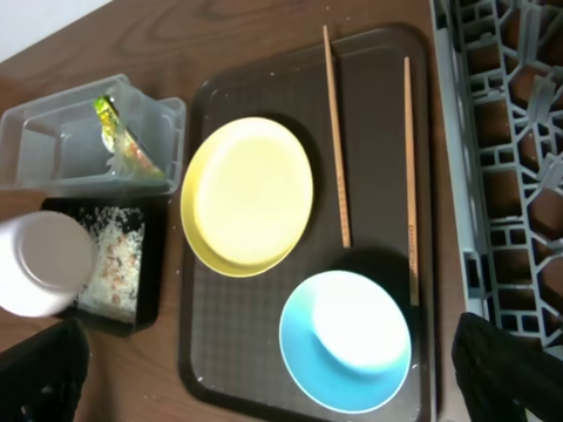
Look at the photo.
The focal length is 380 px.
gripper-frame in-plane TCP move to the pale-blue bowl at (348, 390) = right 0.077 meters, then down 0.221 meters
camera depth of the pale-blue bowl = 0.342 meters
